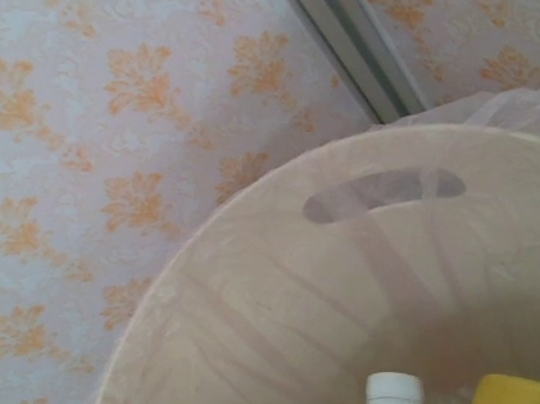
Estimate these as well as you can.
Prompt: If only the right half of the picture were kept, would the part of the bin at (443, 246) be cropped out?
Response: no

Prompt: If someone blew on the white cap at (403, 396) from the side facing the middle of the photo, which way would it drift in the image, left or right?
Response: right

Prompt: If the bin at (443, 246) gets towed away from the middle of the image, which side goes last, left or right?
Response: left

